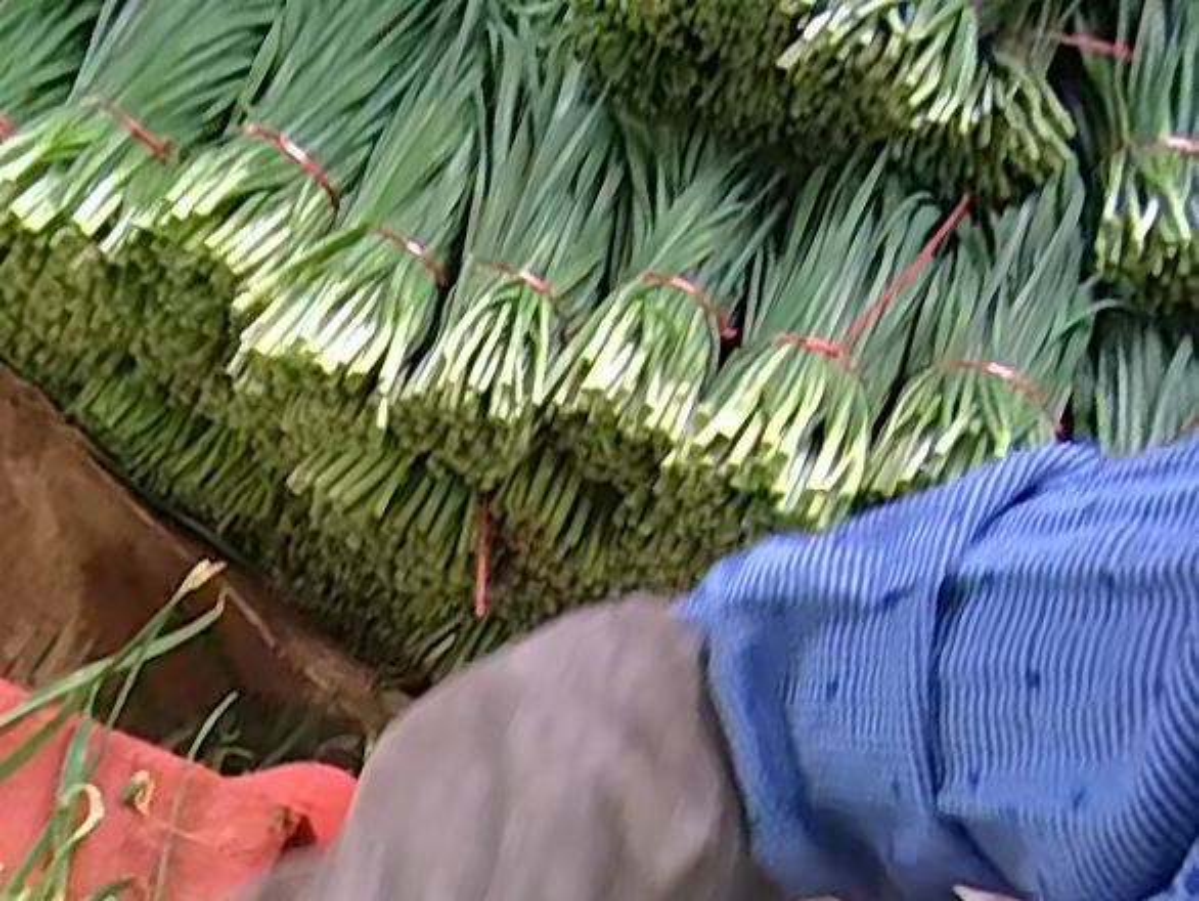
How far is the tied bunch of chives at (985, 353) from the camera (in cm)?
67.3
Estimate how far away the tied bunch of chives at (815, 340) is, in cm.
66.5
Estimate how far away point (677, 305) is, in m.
0.658
